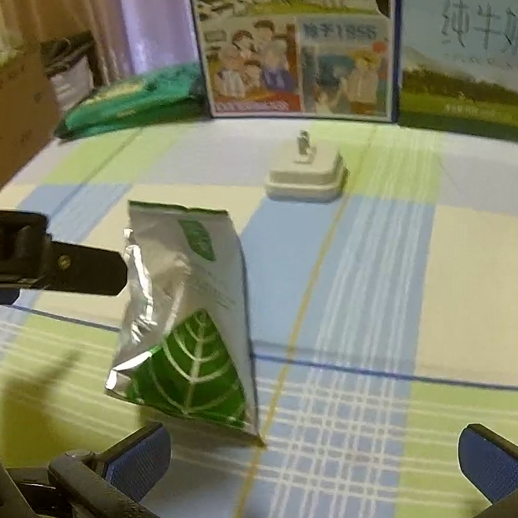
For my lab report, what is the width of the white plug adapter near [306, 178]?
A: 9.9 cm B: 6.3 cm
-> B
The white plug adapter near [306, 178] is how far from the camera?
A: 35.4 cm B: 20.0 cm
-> A
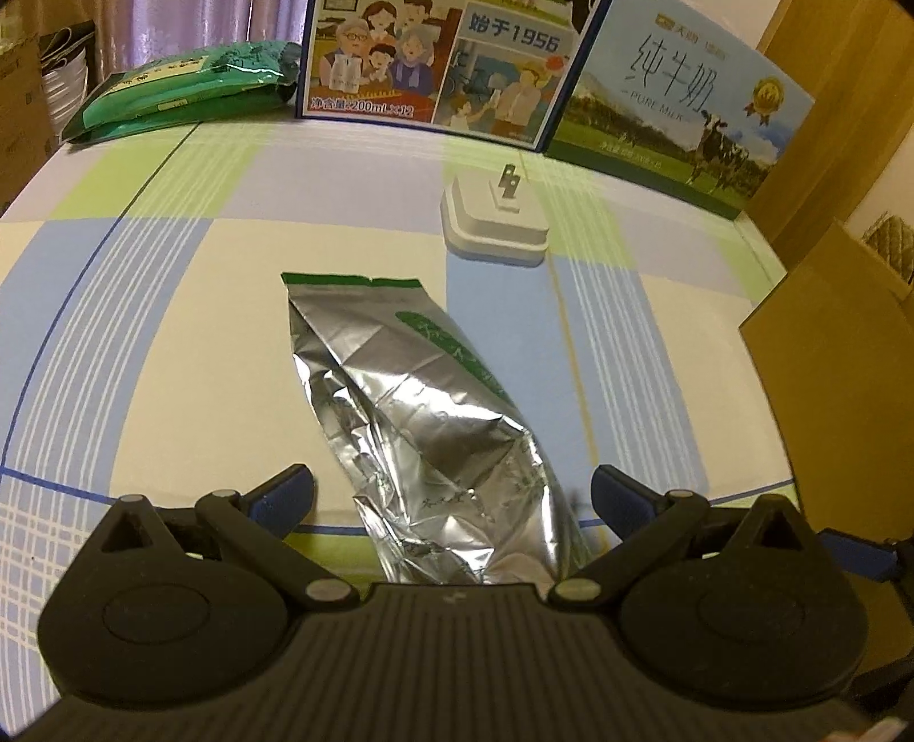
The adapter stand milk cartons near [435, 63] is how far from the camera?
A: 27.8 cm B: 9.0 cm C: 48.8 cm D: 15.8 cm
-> A
